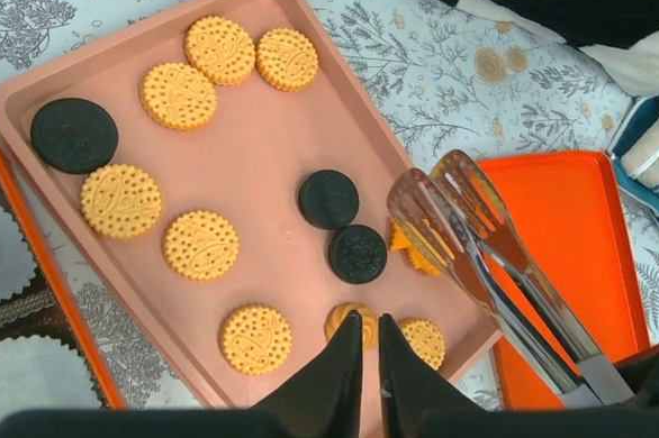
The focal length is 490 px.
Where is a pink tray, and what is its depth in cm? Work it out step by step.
Pixel: (228, 169)
Opposite edges: (122, 301), (387, 128)
Apparent span = √((387 − 122)² + (301 − 128)²) = 316 px
Actual span ≈ 22.8 cm
Distance = focal length × actual span ÷ apparent span = 490 × 22.8 ÷ 316 = 35.4 cm
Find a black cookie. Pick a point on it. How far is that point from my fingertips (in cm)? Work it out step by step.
Where the fingertips would meet: at (372, 320), depth ≈ 14.9 cm
Black cookie: at (73, 133), depth ≈ 29.3 cm
Ahead = object depth − fingertip depth = 29.3 − 14.9 = 14.4 cm
Right of the fingertips ≈ -18.5 cm
Down from the fingertips ≈ -9.6 cm
Distance = √(ahead² + right² + down²) = √(14.4² + (-18.5)² + (-9.6)²) = 25.3 cm
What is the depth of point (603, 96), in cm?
56.8
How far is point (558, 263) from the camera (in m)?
0.500
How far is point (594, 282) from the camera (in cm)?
52.1
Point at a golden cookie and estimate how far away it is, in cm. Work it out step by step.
Pixel: (119, 194)
Opposite edges: (121, 164), (121, 238)
Apparent span = 238 − 164 = 74 px
Actual span ≈ 4.7 cm
Distance = focal length × actual span ÷ apparent span = 490 × 4.7 ÷ 74 = 31.1 cm
